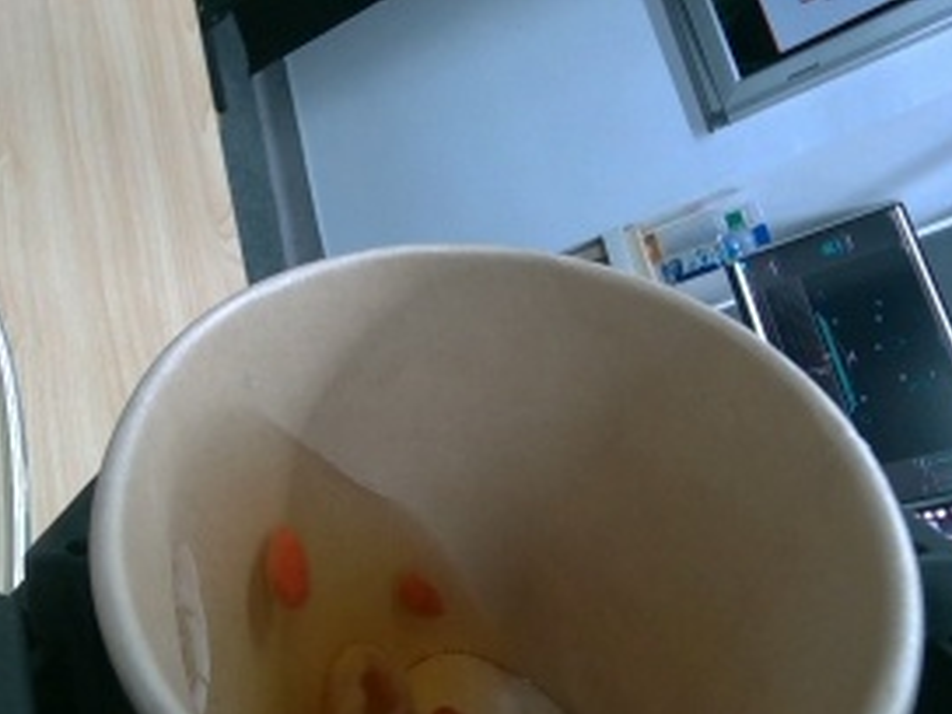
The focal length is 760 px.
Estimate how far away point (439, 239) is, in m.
1.597
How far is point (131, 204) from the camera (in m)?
0.435
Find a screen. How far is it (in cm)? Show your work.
Location: (876, 355)
Endpoints: (812, 232), (920, 497)
Span in pixels = √((920 - 812)² + (497 - 232)²) = 286 px
Physical span ≈ 58.9 cm
Distance from the camera = focal length × physical span / span in pixels = 760 × 58.9 / 286 = 156.5 cm
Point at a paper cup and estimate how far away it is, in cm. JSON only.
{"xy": [509, 537], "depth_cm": 12.4}
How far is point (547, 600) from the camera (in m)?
0.125
